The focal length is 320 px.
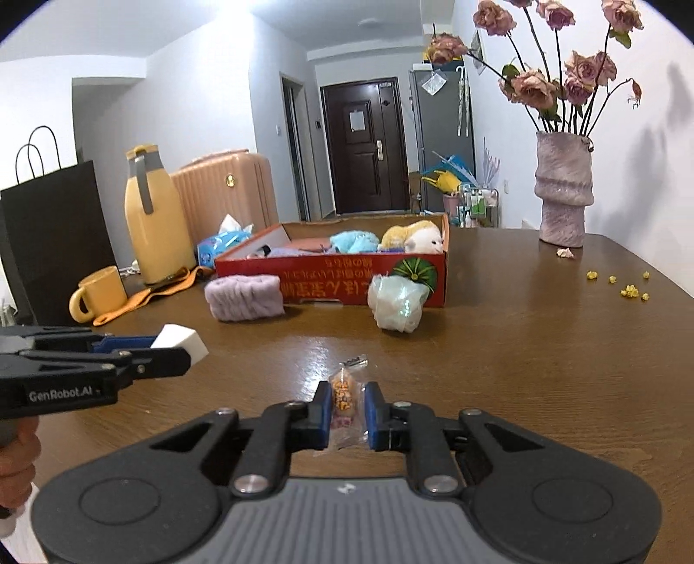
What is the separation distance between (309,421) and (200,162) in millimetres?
854

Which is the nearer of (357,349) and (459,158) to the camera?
(357,349)

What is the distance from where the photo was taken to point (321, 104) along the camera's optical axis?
13.823ft

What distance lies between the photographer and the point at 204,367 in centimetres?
33.3

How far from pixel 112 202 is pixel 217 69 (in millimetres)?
2234

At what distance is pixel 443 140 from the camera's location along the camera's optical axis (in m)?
2.71

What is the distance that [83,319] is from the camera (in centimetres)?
47.4

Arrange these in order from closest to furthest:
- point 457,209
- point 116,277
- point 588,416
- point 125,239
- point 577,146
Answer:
point 588,416
point 577,146
point 116,277
point 457,209
point 125,239

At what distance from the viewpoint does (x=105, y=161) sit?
2.94m

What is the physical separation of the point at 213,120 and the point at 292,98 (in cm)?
141.8

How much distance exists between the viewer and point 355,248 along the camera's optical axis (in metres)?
0.55

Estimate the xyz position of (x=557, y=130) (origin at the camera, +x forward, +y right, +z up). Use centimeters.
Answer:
(48.0, 43.1, 37.5)

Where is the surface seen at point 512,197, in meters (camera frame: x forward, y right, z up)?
(1.621, 0.957, 0.673)

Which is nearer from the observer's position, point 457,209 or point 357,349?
point 357,349

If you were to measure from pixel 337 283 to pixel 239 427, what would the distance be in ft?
1.09

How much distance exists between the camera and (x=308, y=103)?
381.5 centimetres

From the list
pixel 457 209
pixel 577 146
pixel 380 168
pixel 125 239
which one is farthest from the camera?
pixel 380 168

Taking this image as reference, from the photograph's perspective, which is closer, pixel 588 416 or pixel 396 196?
pixel 588 416

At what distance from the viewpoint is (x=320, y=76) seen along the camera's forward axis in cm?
398.0

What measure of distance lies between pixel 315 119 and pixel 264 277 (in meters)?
4.62

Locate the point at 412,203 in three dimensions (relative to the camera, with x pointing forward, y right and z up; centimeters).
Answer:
(443.5, 93.5, 158.7)

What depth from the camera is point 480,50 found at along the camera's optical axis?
5.067 ft

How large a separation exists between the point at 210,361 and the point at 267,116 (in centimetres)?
328.5
